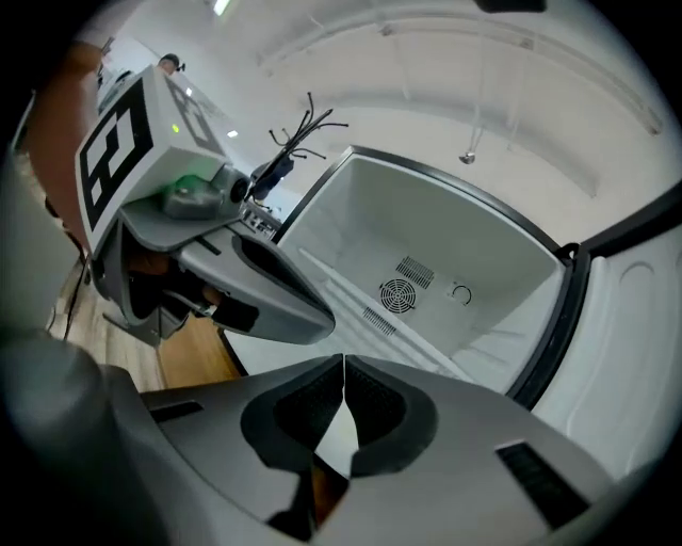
The range from the camera to point (380, 261) is 40.8 cm.
Seen from the camera, point (434, 192) lies at a depth of 21.9 cm.
Point (315, 322) sits 8.8 cm from the camera.
Measured in 3D, the distance from point (276, 293) to point (394, 230) is 36.7 cm.
Between point (276, 293) and point (394, 230), the lens is nearest to point (276, 293).
Point (392, 304) has a depth from the camera of 37.3 cm.
From the lens, point (465, 315) is about 30.5 cm away.
